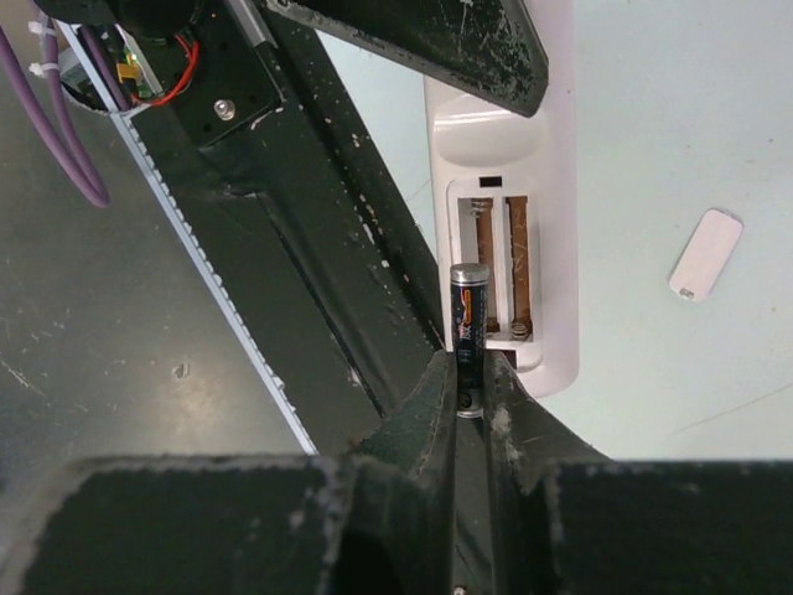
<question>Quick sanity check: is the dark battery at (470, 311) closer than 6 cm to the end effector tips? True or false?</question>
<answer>true</answer>
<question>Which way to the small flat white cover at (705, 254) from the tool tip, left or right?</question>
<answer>right</answer>
